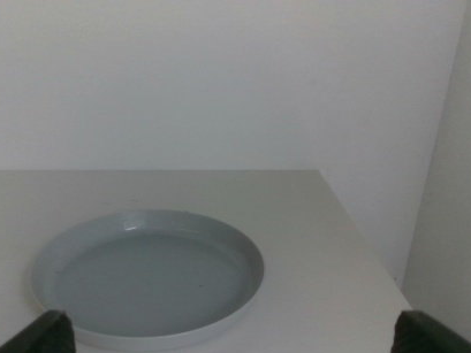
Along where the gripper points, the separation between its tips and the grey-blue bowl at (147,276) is 28.8 centimeters.
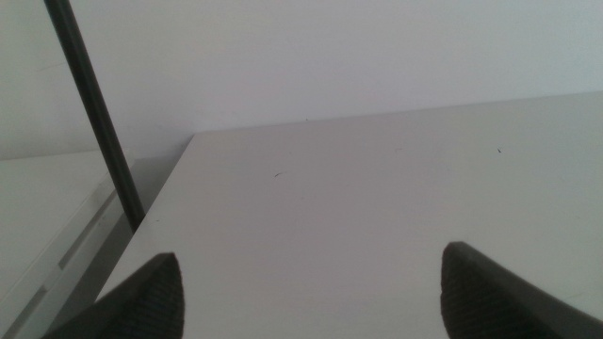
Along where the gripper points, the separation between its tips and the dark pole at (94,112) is 31.7 centimeters.
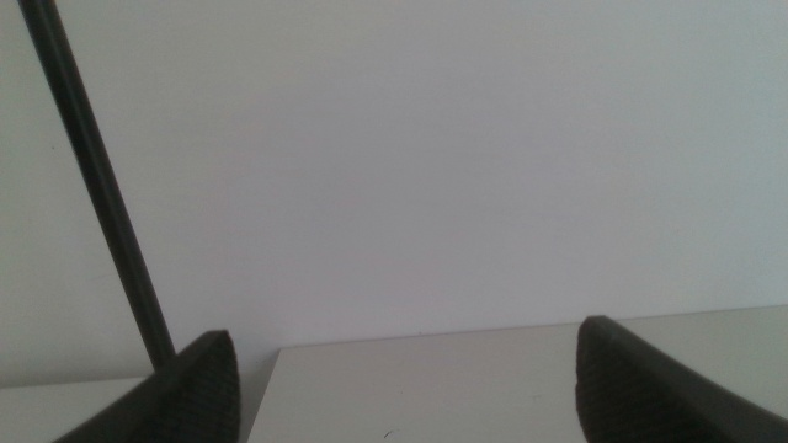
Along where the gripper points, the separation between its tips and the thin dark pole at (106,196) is 28.4 centimeters.
